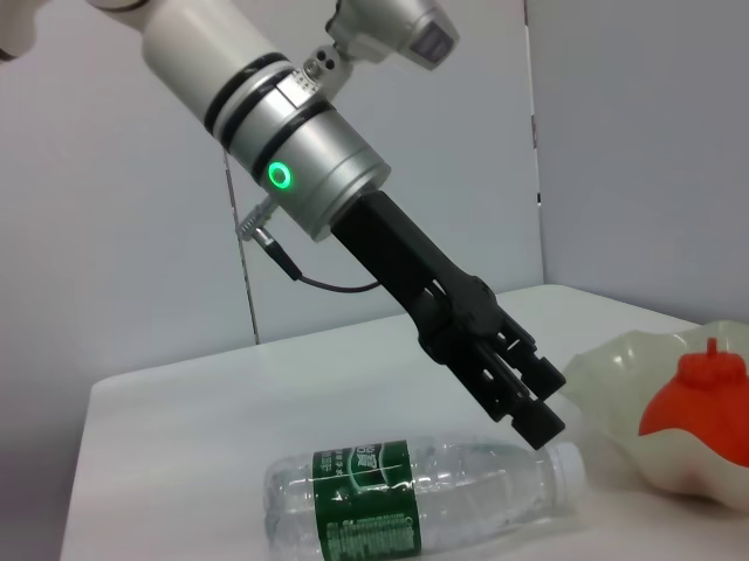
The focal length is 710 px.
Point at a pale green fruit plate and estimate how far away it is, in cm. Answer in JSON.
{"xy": [609, 374], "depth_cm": 51.5}
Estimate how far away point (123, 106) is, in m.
0.775
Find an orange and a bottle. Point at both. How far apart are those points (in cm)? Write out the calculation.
Orange: at (696, 403), depth ≈ 41.2 cm
Bottle: at (411, 496), depth ≈ 38.1 cm
Gap across the image ≈ 17.1 cm
Depth gap = 41.2 − 38.1 = 3.1 cm
Distance = √(gap across the image² + depth gap²) = √(17.1² + 3.1²) = 17.4 cm
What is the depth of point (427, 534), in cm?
39.5
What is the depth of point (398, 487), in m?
0.380
